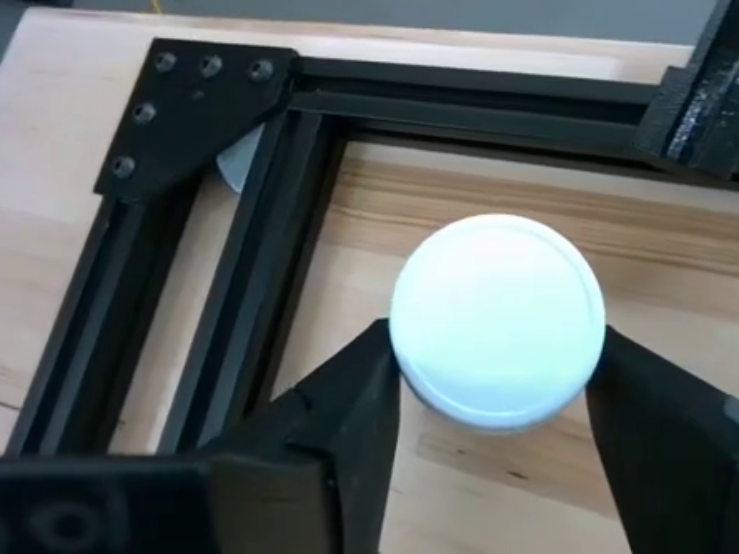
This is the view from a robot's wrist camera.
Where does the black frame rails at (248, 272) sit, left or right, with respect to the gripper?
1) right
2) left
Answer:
2
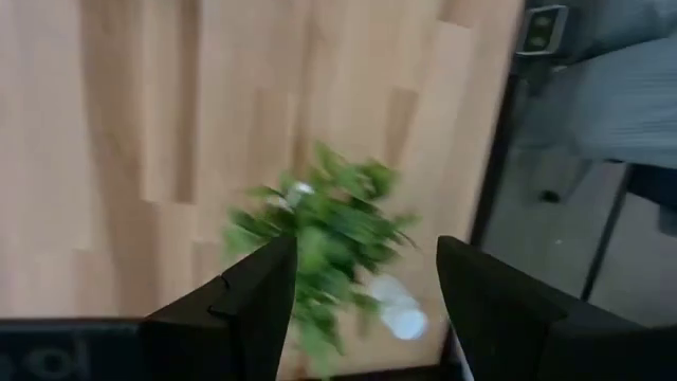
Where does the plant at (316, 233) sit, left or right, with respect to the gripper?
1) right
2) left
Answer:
2
